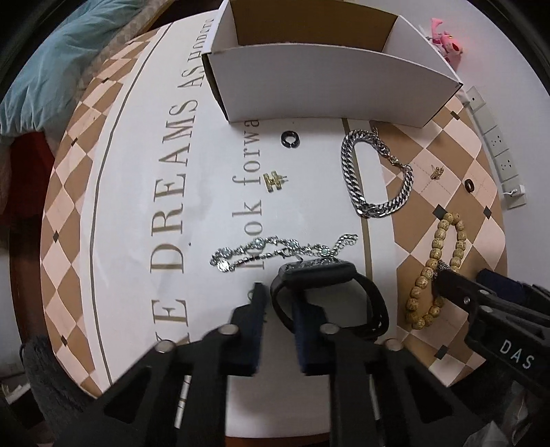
I need the depth offset of the worktop seen at column 137, row 172 relative to the spot at pixel column 386, row 325, please.
A. 29 millimeters B. 15 millimeters
=> A. 29 millimeters
What distance is the spot at pixel column 296, row 180 from the camera at?
A. 139 millimeters B. 282 millimeters
=> A. 139 millimeters
The spot at pixel column 305, row 231 further away than the black watch seen at column 318, row 272?
A. No B. Yes
=> B. Yes
From the camera, how far is the spot at pixel column 370, row 164?
A. 21 millimeters B. 39 millimeters C. 140 millimeters D. 74 millimeters
=> C. 140 millimeters
Guess how far the spot at pixel column 365, row 173 is from the lens.
A. 63 millimeters B. 139 millimeters C. 43 millimeters D. 94 millimeters
=> B. 139 millimeters
If I'm looking through this camera, how far away is the spot at pixel column 276, row 163?
A. 67 millimeters B. 141 millimeters
=> B. 141 millimeters
Report the depth value at the spot at pixel column 321, row 363.
A. 35 millimeters B. 66 millimeters
=> B. 66 millimeters
